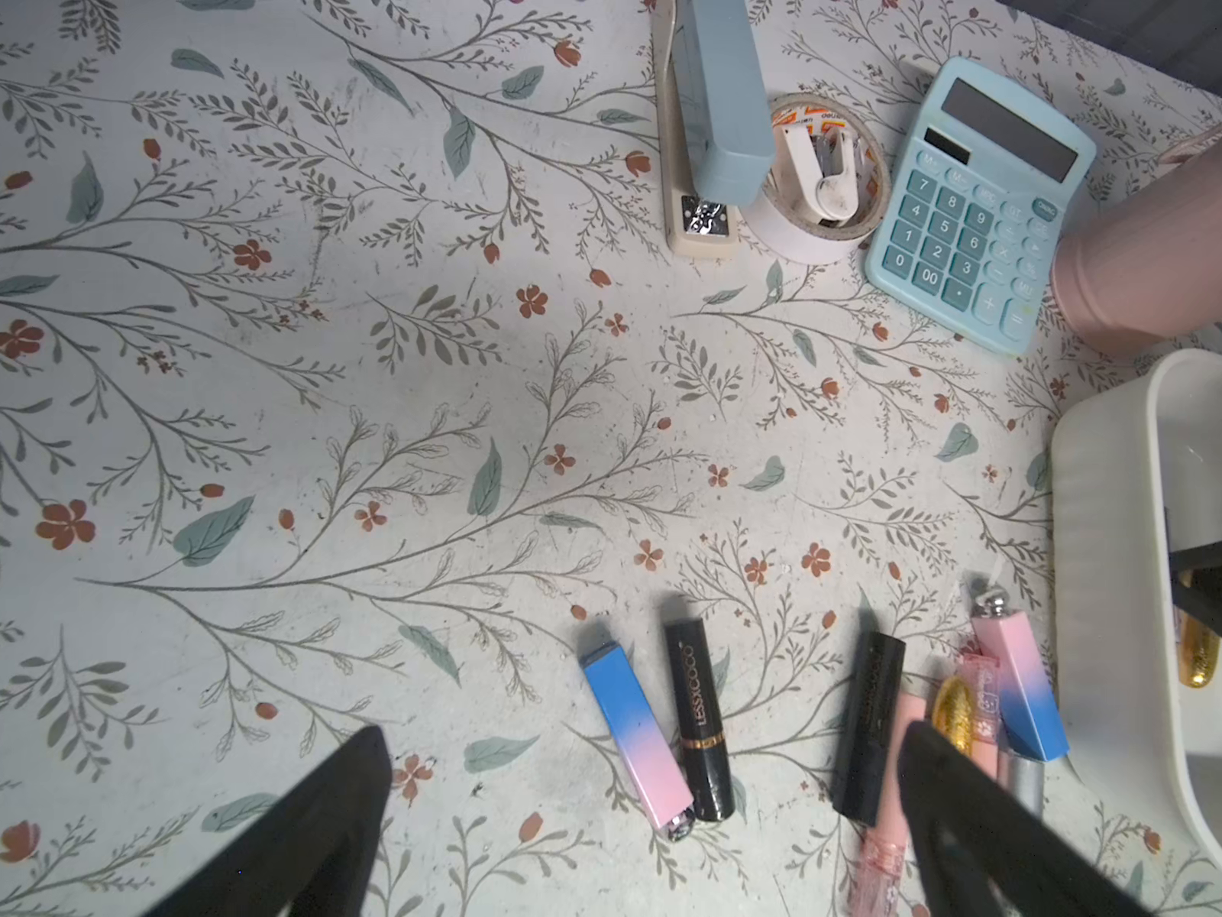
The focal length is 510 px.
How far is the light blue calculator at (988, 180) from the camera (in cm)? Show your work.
Actual size ≈ 15.5 cm
Edge pixels: (939, 322), (1021, 86)
Size in pixels = √((1021 − 939)² + (322 − 86)²) = 250 px
Distance = focal length × actual size / size in pixels = 510 × 15.5 / 250 = 31.6 cm
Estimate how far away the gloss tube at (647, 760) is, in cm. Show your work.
Actual size ≈ 8.3 cm
Edge pixels: (596, 649), (683, 837)
Size in pixels = √((683 − 596)² + (837 − 649)²) = 207 px
Distance = focal length × actual size / size in pixels = 510 × 8.3 / 207 = 20.4 cm
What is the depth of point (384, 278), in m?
0.249
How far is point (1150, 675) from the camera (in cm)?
23.8
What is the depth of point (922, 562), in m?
0.289
